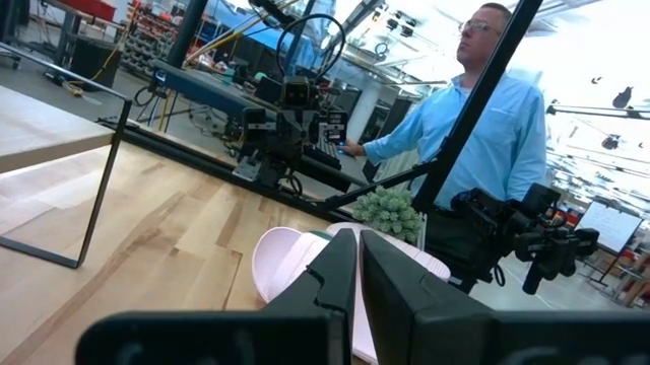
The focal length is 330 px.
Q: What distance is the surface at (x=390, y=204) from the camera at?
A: 25.9 in.
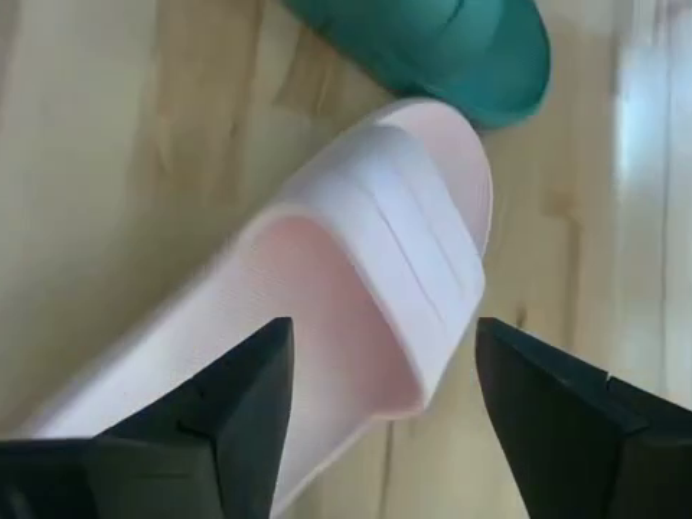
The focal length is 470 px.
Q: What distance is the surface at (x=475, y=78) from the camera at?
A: 9.6 in.
